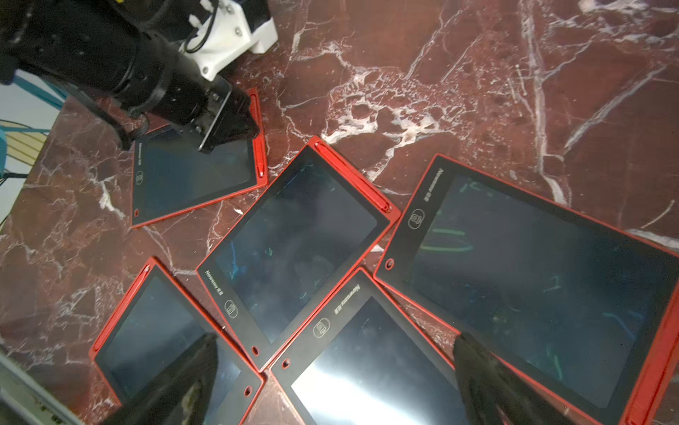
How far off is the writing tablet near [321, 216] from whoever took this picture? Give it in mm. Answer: roughly 278 millimeters
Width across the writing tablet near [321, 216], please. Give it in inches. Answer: roughly 5.6 inches
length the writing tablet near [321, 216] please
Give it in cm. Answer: roughly 22.3 centimeters
